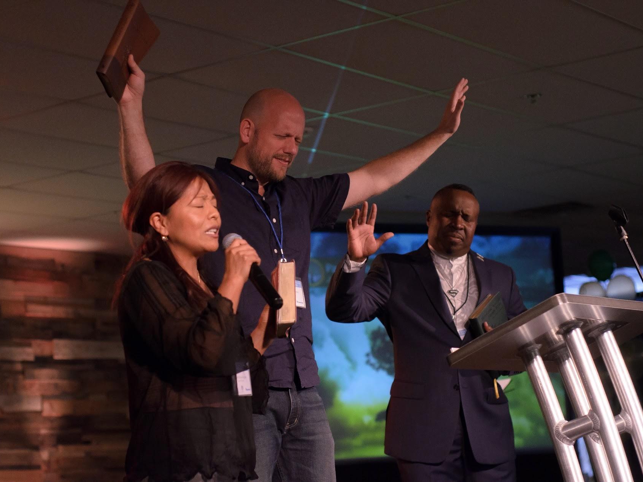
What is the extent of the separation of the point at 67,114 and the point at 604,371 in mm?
5995

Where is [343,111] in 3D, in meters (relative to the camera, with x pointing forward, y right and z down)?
(5.02, 0.13, -0.72)

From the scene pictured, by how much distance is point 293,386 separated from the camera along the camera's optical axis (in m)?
2.14

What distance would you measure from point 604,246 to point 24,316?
5852mm

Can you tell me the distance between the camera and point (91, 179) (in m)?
6.12

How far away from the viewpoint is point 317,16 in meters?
3.71

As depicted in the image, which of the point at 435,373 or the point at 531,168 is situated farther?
the point at 531,168

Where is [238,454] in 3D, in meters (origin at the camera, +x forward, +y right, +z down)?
(1.69, -0.16, 0.40)

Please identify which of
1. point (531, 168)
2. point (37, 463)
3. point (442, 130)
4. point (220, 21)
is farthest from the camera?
point (37, 463)

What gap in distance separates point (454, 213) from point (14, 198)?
4146 millimetres

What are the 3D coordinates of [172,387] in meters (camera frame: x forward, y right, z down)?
(1.68, -0.28, 0.27)

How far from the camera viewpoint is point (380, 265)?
3.28 metres

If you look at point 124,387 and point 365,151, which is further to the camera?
point 124,387

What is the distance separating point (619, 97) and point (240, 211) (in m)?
3.36

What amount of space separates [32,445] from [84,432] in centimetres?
57

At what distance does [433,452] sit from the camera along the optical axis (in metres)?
2.92

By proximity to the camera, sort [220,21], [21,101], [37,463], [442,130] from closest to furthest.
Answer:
[442,130], [220,21], [21,101], [37,463]

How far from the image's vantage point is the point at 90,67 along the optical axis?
414cm

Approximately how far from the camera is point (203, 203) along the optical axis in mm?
1812

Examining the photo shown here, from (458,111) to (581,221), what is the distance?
5.80 meters

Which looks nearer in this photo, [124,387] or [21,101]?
[21,101]

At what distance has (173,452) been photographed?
1.63 m

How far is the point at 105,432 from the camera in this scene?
350 inches
